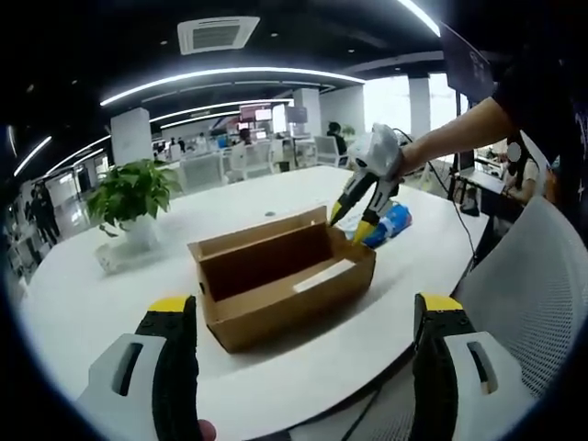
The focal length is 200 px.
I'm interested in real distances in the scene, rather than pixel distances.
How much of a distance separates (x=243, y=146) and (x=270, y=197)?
1.990 metres

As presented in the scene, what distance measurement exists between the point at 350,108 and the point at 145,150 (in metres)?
6.664

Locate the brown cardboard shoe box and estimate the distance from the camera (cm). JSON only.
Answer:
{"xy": [285, 280], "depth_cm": 39.5}

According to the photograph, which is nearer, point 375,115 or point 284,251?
point 284,251

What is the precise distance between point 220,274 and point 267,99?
7.320m

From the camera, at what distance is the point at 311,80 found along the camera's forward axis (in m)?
5.388

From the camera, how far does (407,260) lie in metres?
0.412

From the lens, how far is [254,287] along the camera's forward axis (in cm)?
37.8

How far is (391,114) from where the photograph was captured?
469.5 cm

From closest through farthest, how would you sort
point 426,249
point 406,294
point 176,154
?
point 406,294, point 426,249, point 176,154

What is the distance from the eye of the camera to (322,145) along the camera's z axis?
3.346m

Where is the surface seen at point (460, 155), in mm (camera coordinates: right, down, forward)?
(708, -255, 623)

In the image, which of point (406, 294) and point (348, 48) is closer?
point (406, 294)

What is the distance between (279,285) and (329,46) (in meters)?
4.888

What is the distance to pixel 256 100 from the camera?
6.137m

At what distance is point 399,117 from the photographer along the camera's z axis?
4531mm

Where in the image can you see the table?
[83,303]

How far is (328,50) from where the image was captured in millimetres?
3427

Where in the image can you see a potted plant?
(134, 193)

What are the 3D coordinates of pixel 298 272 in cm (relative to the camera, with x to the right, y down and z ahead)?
(-0.8, 13.1, 41.5)
